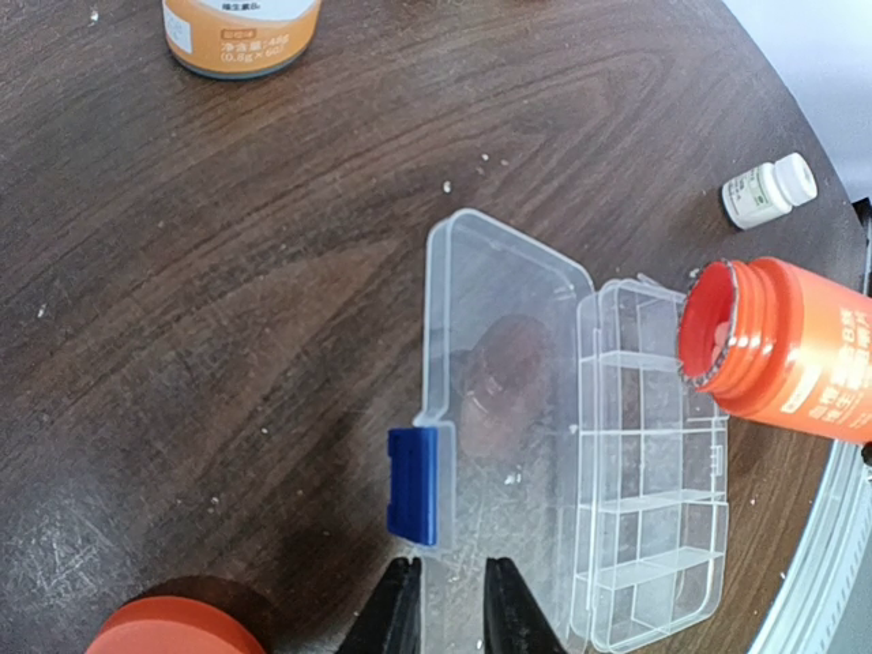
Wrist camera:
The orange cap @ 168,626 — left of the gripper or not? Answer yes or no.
Yes.

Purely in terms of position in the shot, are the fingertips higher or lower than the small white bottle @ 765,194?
Lower.

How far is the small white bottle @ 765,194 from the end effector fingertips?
0.229 m.

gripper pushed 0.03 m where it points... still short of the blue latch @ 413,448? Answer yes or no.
No.

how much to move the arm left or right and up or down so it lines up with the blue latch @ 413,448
Left 0.008 m, then up 0.028 m.

